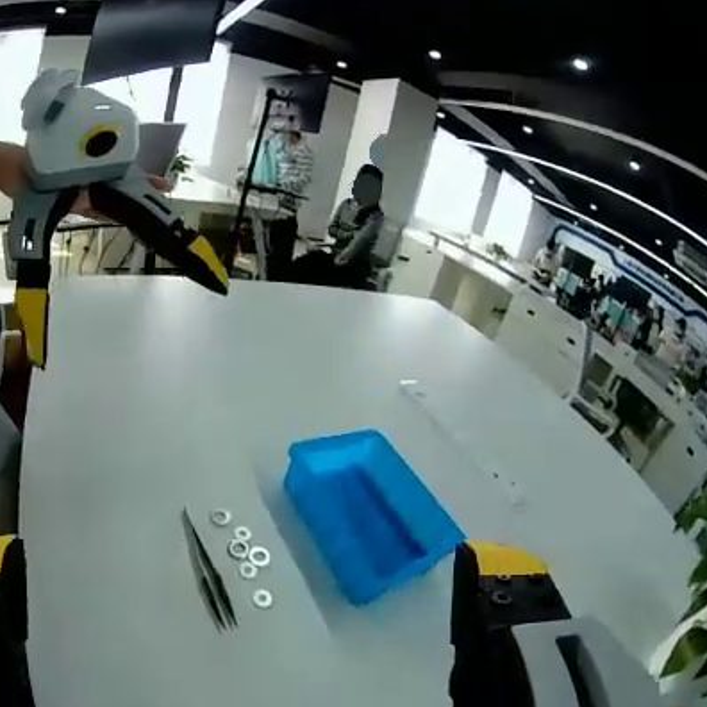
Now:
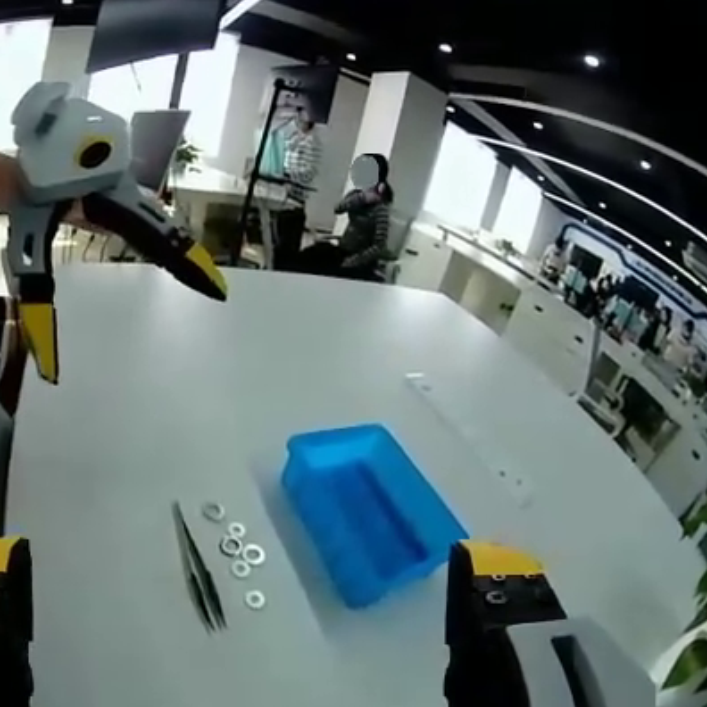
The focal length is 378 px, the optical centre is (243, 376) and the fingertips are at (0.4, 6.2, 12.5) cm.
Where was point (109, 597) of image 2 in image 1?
[121, 600]
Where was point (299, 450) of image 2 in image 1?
[300, 456]
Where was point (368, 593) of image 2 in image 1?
[370, 591]
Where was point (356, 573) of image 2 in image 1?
[358, 573]
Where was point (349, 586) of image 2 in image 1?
[352, 585]
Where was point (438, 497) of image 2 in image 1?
[434, 499]
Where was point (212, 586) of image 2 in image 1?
[223, 588]
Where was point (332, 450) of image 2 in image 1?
[332, 456]
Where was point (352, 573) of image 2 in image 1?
[355, 573]
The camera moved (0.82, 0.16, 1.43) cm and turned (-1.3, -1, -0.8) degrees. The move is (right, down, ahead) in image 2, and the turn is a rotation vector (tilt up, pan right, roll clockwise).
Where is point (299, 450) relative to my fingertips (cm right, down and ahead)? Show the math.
Match in image 1: (300, 456)
Lens distortion: small
Corrected for the turn = (300, 456) rotated by (1.3, 1, 0.8) degrees = (305, 448)
Shift in x = 305 - 299 = 6 px, too small to triangulate
Depth ≈ 33.0 cm
Right of the camera ≈ 5.0 cm
Down from the camera ≈ 6.6 cm
From the fingertips = (right, down, depth) - fingertips = (5.0, 6.6, 33.0) - (0.4, 6.2, 12.5) = (4.6, 0.4, 20.5) cm
Between the fingers? no
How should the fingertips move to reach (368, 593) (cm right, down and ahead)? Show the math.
Match in image 1: (370, 591)
Lens distortion: too large to triangulate
Depth ≈ 23.8 cm
Right of the camera ≈ 9.4 cm
Down from the camera ≈ 16.3 cm
From the fingertips = (right, down, depth) - fingertips = (9.4, 16.3, 23.8) - (0.4, 6.2, 12.5) = (9.0, 10.1, 11.3) cm
Between the fingers? no
